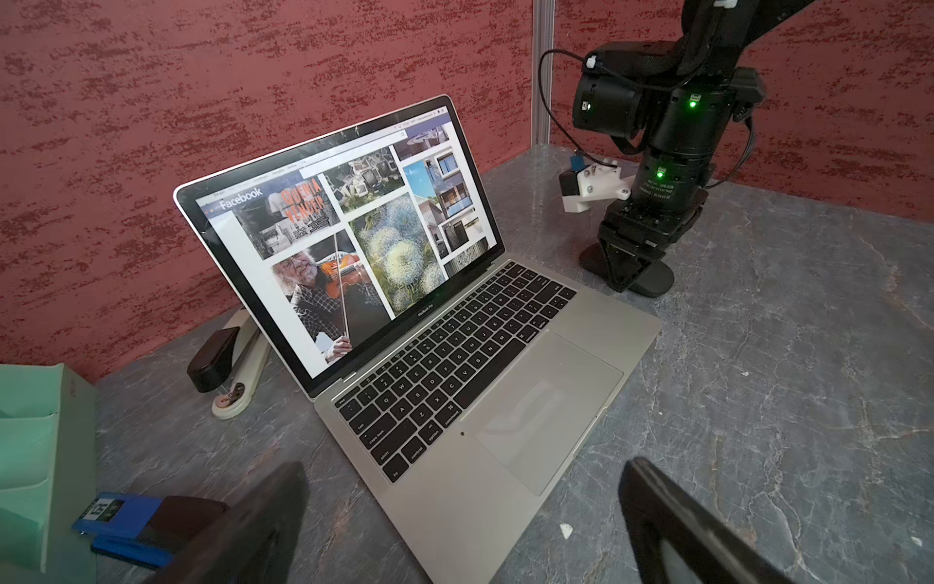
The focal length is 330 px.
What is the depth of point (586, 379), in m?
0.310
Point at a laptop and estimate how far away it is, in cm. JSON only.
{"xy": [458, 359], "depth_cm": 34.3}
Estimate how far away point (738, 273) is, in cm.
39.9
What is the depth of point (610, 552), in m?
0.221
